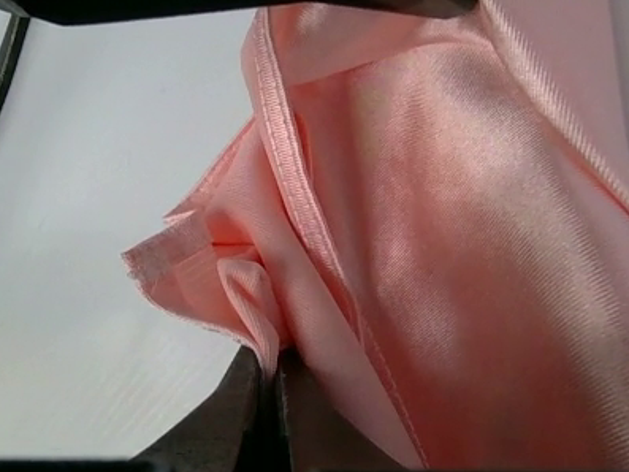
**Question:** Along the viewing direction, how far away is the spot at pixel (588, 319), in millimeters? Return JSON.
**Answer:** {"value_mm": 109}

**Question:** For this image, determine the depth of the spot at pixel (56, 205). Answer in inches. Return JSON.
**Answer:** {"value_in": 10.9}

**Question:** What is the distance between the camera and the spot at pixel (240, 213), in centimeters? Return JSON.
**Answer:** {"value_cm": 14.4}

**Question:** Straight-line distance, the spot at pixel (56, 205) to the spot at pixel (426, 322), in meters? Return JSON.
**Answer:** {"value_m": 0.205}

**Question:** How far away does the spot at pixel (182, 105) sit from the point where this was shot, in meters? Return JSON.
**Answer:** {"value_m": 0.212}

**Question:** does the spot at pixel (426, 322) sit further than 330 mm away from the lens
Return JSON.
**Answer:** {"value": false}

